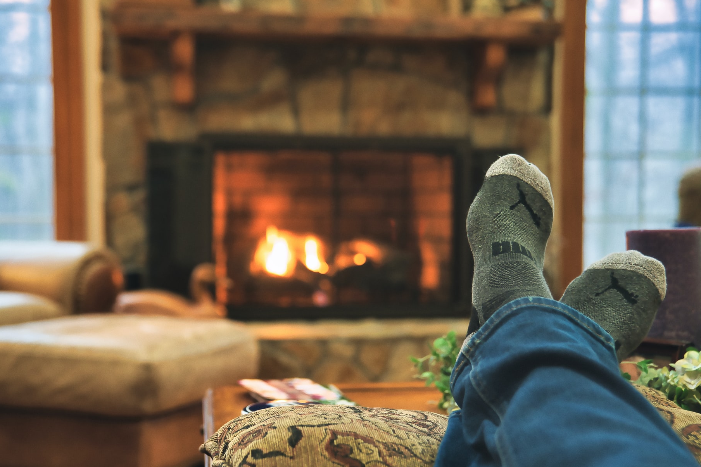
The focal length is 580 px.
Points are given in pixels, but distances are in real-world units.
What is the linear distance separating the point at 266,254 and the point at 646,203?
1620mm

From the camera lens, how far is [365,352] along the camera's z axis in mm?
2082

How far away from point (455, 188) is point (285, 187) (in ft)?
2.13

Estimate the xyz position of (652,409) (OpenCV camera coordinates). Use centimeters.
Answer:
(20, 11, 37)

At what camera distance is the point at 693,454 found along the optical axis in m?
0.44

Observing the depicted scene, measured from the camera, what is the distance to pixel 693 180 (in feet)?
6.01

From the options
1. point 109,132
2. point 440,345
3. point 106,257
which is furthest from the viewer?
point 109,132

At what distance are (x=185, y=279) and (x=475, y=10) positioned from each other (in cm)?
143

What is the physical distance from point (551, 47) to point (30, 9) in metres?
2.06

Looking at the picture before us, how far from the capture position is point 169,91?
214 cm

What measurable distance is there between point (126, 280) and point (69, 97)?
0.78m

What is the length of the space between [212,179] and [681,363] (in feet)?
5.74

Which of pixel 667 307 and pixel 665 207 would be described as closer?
pixel 667 307

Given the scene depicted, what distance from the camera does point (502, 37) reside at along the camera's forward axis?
2056 millimetres

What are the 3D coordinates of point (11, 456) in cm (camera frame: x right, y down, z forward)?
(-67, 44, 116)

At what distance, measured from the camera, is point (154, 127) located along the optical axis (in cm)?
213

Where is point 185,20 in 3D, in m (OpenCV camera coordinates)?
(-0.55, -0.71, 1.94)

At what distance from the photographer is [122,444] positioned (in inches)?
43.6

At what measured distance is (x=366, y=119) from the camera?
2204 mm

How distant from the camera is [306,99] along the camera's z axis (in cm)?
218

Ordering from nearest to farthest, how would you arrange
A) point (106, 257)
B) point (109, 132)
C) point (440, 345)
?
point (440, 345) < point (106, 257) < point (109, 132)

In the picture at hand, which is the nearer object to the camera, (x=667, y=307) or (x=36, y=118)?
(x=667, y=307)
